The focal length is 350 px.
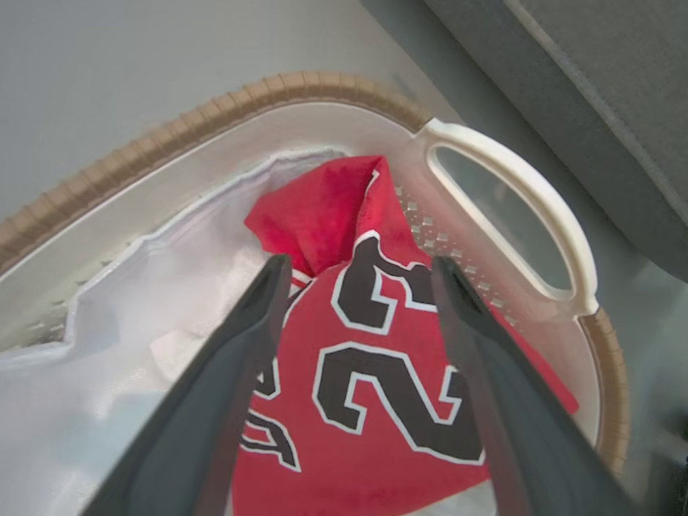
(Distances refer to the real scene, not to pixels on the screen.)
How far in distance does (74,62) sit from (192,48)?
97 mm

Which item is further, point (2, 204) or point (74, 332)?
point (2, 204)

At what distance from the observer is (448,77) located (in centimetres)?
39.2

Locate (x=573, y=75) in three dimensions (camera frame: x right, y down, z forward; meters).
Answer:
(0.163, -0.130, 0.242)

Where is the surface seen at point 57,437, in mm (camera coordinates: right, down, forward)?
(-163, 102, 189)

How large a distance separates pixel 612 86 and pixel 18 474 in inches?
16.81

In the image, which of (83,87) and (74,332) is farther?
(83,87)

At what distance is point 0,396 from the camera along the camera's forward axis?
0.168m

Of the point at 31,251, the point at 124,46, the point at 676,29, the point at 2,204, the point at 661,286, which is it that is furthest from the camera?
the point at 661,286

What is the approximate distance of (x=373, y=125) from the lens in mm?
182

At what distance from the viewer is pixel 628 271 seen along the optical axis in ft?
1.350

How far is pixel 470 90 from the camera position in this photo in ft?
1.301

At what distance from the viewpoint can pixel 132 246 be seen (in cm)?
18.9

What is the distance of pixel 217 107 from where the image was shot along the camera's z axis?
0.167 metres

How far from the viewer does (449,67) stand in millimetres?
394

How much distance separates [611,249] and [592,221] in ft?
0.155

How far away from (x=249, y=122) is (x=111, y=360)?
0.165 meters

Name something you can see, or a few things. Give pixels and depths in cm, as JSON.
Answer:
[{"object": "seat", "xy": [681, 107], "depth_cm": 20.7}]
